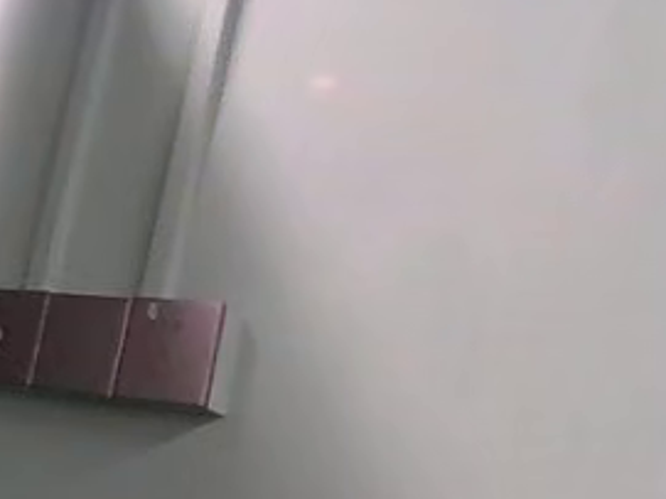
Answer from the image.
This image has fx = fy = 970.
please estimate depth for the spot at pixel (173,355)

About 30.2 in

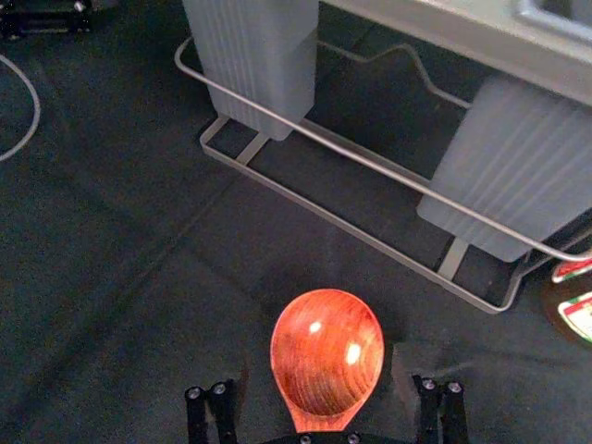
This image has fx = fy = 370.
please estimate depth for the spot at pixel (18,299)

About 9.6 in

